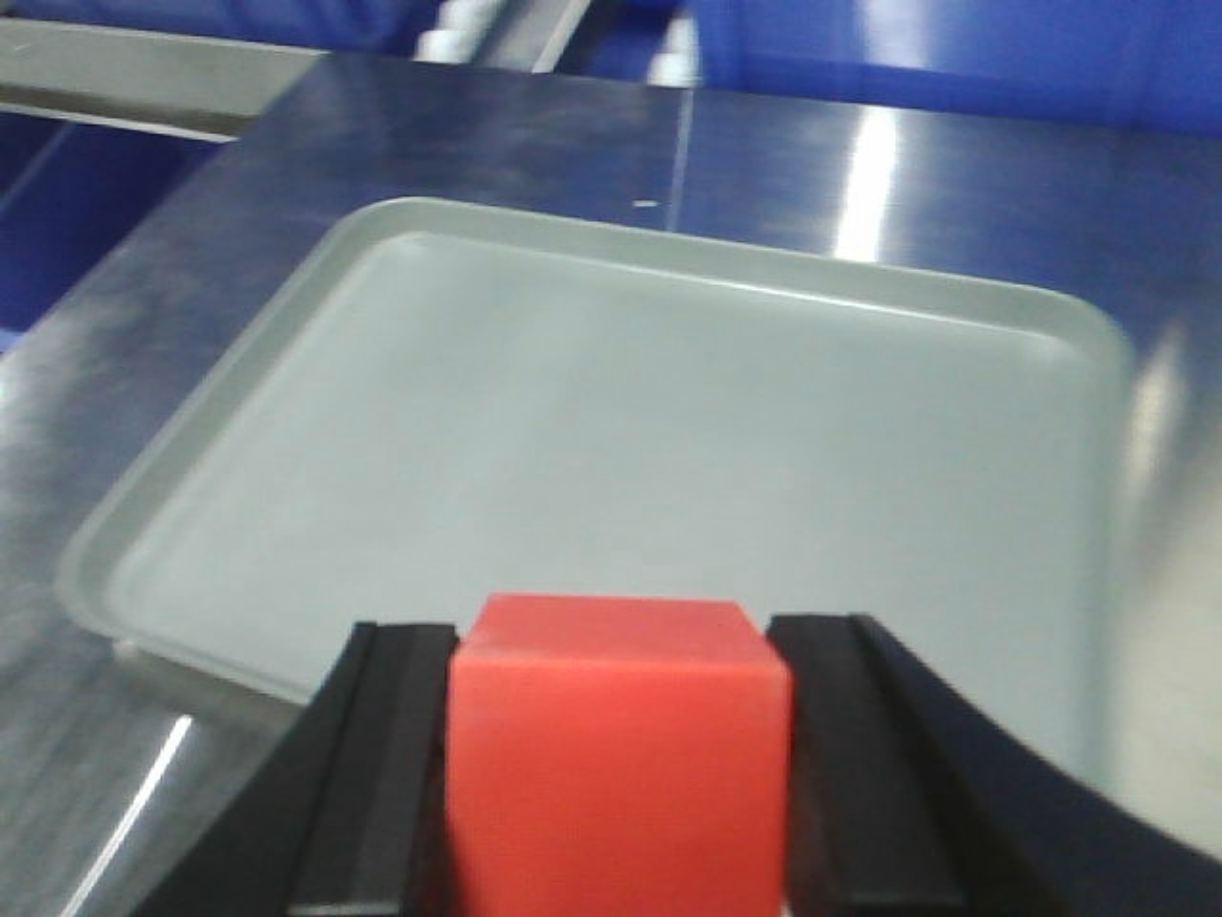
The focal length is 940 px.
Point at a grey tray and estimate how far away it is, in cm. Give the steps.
Location: (482, 400)
Edge pixels: (163, 431), (1108, 519)
Apparent size = √((1108 - 163)² + (519 - 431)²) = 949 px
True size ≈ 34.3 cm
Depth = focal length · true size / apparent size = 940 · 34.3 / 949 = 34.0 cm
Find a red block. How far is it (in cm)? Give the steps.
Location: (617, 744)
Edge pixels: (447, 756), (787, 756)
Apparent size = 787 - 447 = 340 px
True size ≈ 3.3 cm
Depth = focal length · true size / apparent size = 940 · 3.3 / 340 = 9.1 cm
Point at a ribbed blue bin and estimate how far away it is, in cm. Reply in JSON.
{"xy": [1100, 62], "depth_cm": 44.4}
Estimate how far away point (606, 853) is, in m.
0.091
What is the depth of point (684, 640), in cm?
10.1
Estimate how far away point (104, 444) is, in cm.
39.0
